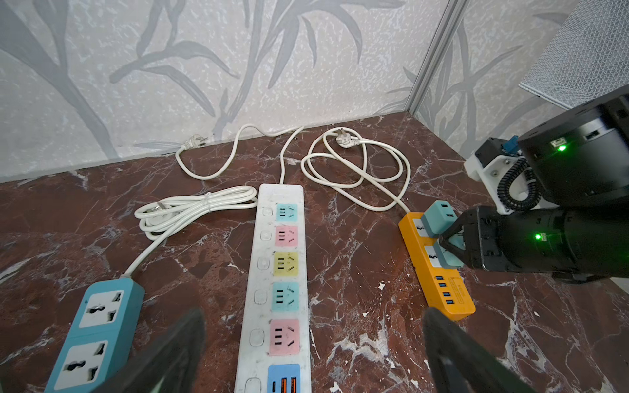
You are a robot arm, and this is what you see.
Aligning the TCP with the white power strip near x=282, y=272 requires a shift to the left.
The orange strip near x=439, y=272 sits thirty-one centimetres from the gripper's fingertips.
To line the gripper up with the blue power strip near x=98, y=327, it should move twenty-three centimetres to the left and fourteen centimetres down.
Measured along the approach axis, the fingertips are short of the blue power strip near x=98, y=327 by ten centimetres.
